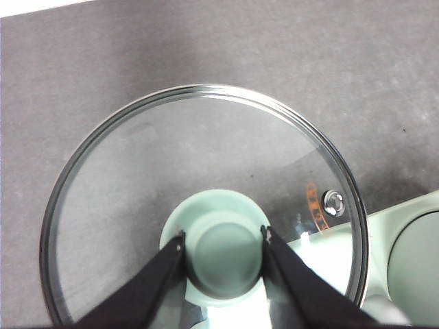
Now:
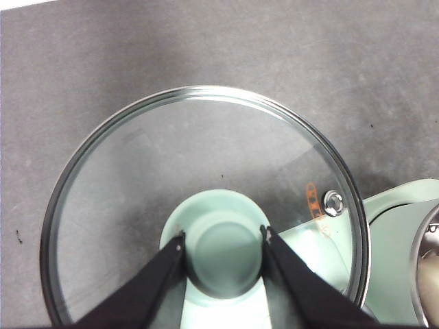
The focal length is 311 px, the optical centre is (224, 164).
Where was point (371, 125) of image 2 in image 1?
[404, 130]
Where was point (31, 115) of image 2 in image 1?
[69, 112]
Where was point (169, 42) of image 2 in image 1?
[202, 42]
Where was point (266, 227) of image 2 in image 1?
on the gripper
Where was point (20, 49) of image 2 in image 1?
[59, 47]
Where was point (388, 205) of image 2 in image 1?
[421, 212]
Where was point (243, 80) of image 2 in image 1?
[274, 81]
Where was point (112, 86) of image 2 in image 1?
[147, 85]
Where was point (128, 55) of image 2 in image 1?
[162, 54]
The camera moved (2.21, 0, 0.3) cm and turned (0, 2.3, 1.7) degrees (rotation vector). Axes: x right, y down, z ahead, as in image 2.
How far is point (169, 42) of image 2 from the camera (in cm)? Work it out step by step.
Match in image 1: (202, 42)
Lens distortion: small
Corrected for the turn = (202, 42) rotated by (0, -2.3, -1.7) degrees = (186, 42)
Shift in x = 186 − 169 = 17 px
Pixels from centre = 186 − 224 = -38 px
Depth = (focal length × move right − pixels from centre × move ahead) / shift = (311 × 2.21 − (-38) × 0.3) / 17 = (687.31 − (-11.4)) / 17 = 698.71 / 17 = 41.1 cm
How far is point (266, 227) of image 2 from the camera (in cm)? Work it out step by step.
Match in image 1: it moves with the camera, so can't triangulate
Estimated depth ≈ 11.8 cm
